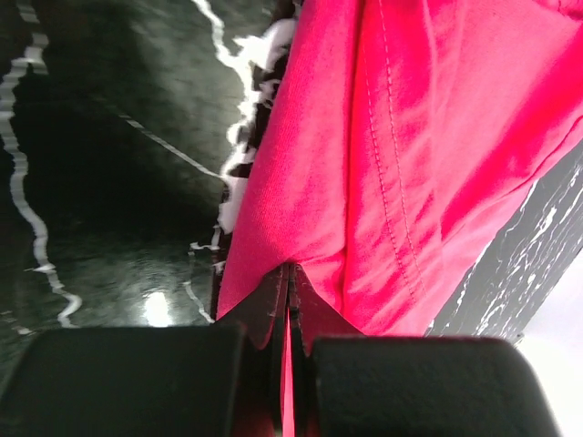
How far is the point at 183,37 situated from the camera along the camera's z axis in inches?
3.38

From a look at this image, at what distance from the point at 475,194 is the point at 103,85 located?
0.575 ft

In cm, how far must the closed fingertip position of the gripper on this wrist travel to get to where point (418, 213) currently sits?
6.3

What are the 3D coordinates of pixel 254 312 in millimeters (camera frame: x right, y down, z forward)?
(-9, 22, 87)

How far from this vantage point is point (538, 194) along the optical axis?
301 mm

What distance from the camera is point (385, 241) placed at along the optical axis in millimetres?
153

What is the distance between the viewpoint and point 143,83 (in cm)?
8.6

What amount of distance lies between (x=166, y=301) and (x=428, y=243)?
0.12 metres

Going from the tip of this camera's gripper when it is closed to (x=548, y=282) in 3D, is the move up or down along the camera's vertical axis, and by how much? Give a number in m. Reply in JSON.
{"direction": "down", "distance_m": 0.079}

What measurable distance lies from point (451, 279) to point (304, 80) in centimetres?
17.6

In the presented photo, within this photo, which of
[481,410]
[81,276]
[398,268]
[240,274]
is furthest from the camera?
[398,268]

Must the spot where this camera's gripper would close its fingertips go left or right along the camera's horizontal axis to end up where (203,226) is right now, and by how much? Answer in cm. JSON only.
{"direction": "left", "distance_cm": 2.8}

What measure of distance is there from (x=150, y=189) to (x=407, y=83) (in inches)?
3.61

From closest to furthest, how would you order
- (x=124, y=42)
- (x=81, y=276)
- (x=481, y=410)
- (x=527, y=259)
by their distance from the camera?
(x=481, y=410) → (x=124, y=42) → (x=81, y=276) → (x=527, y=259)

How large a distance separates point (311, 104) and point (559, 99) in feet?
0.52

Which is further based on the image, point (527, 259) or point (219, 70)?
point (527, 259)

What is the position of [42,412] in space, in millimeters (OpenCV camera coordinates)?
(-20, 16, 29)

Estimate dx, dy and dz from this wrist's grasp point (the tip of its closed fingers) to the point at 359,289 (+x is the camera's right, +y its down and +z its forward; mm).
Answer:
(32, 11, 11)

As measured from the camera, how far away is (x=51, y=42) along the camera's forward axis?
7.3 cm

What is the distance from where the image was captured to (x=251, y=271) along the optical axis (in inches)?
5.04

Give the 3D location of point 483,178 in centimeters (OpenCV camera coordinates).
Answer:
(10.0, -2.3, 18.5)

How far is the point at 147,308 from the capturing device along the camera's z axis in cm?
12.4

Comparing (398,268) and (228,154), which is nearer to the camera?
(228,154)

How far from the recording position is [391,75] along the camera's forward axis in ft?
0.39

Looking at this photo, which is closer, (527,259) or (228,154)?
(228,154)

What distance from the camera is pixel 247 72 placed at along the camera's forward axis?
0.10 metres

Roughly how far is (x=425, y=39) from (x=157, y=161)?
9.5 cm
